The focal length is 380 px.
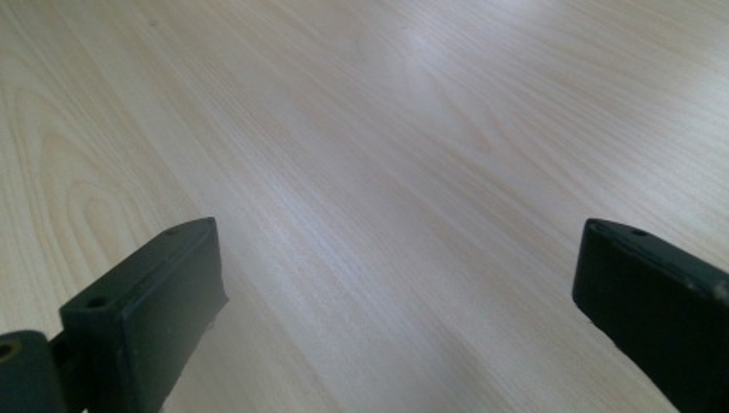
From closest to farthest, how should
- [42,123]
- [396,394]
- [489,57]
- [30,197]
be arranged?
[396,394]
[30,197]
[42,123]
[489,57]

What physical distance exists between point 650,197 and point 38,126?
0.303 metres

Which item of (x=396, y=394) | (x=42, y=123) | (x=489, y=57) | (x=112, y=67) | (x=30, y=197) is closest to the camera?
(x=396, y=394)

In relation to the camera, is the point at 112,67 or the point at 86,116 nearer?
the point at 86,116

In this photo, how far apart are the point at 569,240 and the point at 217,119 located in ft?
0.591

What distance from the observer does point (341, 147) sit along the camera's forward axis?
0.615ft

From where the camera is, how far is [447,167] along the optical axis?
18.5 centimetres

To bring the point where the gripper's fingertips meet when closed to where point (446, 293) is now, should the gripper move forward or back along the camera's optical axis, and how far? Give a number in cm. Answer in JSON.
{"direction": "forward", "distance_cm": 3.8}

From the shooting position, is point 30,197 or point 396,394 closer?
point 396,394

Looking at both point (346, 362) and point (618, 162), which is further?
point (618, 162)

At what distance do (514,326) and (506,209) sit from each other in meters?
0.054

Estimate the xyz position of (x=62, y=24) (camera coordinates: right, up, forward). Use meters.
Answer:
(-0.184, 0.111, 0.227)

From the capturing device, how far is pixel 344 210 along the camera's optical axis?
168 millimetres

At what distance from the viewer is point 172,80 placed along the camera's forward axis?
8.12 inches

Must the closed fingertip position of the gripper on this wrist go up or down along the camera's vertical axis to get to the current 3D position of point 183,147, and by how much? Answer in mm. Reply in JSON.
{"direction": "up", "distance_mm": 35}

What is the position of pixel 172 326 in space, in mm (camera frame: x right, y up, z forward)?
(-36, -23, 70)

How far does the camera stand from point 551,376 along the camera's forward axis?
0.445 feet

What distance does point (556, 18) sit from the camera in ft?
0.869

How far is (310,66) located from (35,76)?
0.487 feet

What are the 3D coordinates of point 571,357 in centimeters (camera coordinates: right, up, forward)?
(7.8, -5.7, 14.0)

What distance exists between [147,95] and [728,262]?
0.958 feet

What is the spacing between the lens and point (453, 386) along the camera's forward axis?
13.2 centimetres

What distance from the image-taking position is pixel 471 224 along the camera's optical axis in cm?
16.8

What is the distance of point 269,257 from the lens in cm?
15.3

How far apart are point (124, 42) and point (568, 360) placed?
0.282 metres

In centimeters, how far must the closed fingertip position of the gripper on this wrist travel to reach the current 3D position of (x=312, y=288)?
5.3

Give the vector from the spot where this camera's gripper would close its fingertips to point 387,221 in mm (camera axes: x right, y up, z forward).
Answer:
(2, 0, 54)
